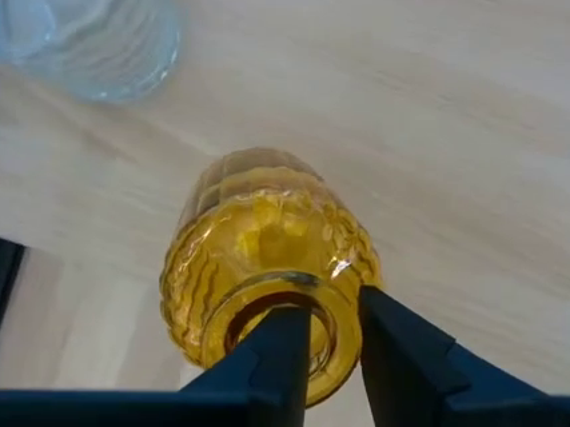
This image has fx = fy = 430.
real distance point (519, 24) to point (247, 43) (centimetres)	12.4
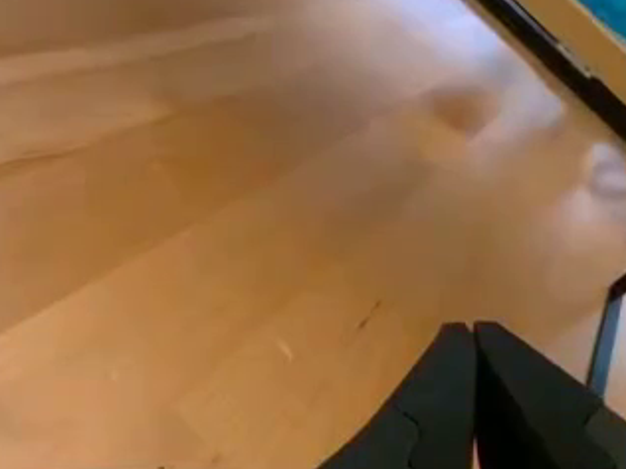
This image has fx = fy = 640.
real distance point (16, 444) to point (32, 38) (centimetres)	17.1
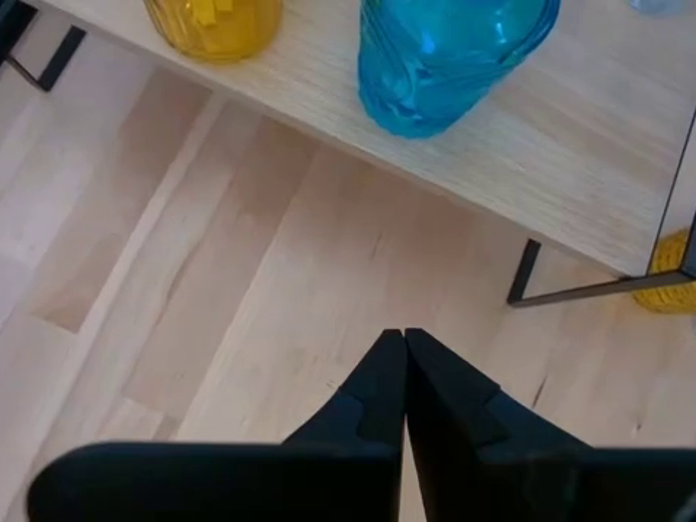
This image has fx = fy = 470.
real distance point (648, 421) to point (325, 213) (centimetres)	30.9
